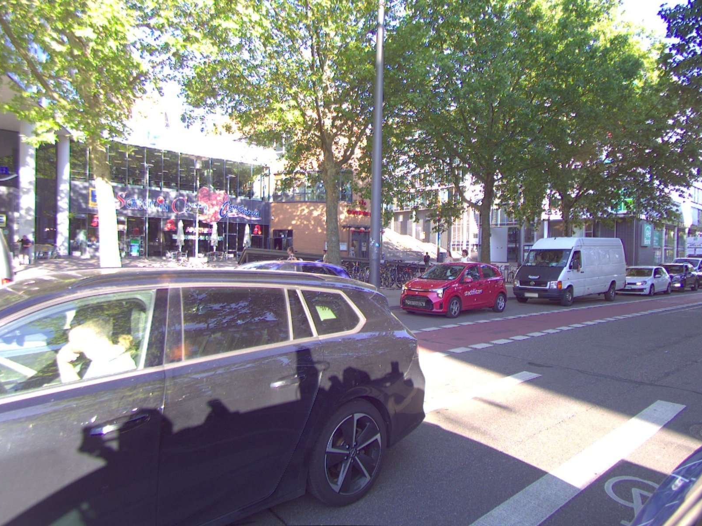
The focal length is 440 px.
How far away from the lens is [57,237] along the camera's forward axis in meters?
33.1

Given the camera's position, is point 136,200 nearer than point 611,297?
No

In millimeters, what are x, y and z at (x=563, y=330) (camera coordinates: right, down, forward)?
(4546, 1396, 9544)

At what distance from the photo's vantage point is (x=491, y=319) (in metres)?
11.1

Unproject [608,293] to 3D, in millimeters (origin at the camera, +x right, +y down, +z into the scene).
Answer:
(10605, 1218, 18431)

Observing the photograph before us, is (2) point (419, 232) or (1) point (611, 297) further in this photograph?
(2) point (419, 232)

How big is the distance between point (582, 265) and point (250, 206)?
34731 mm

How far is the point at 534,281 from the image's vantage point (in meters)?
15.9

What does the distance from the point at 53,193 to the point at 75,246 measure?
4.30 metres

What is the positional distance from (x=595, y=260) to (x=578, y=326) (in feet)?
26.6

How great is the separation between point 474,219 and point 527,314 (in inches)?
2465

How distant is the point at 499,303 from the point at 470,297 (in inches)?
63.0

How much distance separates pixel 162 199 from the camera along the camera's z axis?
128 ft

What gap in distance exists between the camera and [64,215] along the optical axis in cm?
3331

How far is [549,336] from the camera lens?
888cm

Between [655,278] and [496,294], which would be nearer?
[496,294]

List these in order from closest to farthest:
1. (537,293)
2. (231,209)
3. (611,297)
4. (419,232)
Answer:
(537,293)
(611,297)
(231,209)
(419,232)

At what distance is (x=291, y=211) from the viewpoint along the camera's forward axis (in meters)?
45.2

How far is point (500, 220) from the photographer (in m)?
72.2

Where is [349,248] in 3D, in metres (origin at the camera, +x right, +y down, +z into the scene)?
(-0.15, -1.45, 45.40)

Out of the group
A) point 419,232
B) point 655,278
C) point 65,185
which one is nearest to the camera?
point 655,278

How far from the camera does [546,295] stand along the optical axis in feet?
51.8

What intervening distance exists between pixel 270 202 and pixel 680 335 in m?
40.9
